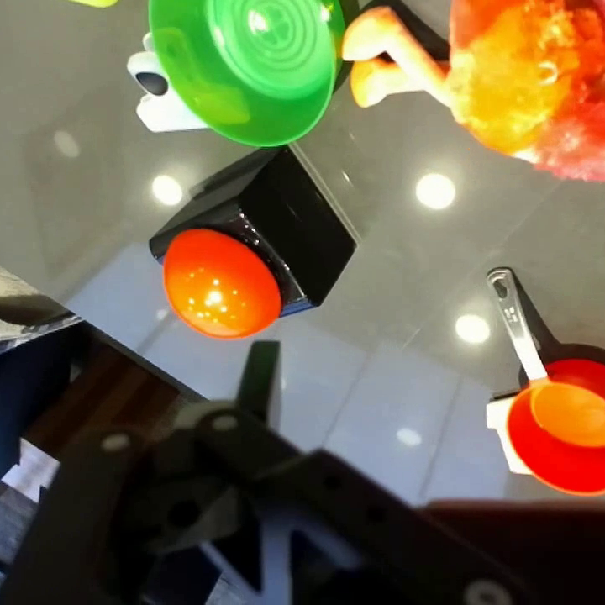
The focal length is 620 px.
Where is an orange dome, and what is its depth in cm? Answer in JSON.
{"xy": [221, 286], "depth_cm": 39.8}
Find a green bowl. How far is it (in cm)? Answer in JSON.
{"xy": [247, 51], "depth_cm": 39.8}
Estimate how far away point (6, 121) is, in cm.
54.7
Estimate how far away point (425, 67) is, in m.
0.34
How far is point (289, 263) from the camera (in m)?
0.41
